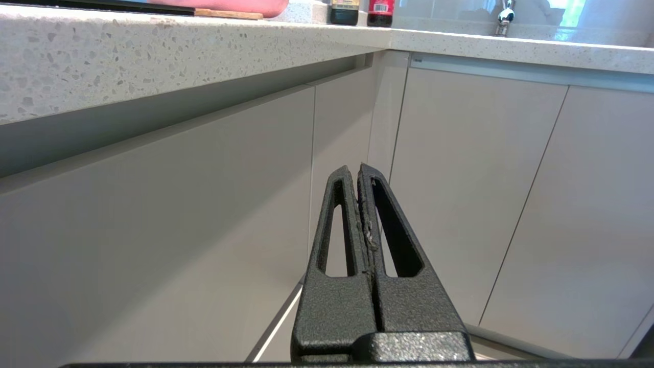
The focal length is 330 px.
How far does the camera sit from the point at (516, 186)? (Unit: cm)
Around 76.6 centimeters

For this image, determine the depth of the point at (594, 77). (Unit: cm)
Around 62.2 centimeters

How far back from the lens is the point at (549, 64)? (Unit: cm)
Around 63.1 centimeters

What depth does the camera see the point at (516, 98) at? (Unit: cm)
Around 68.1 centimeters

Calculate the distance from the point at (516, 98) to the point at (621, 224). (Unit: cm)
Around 37.7 centimeters

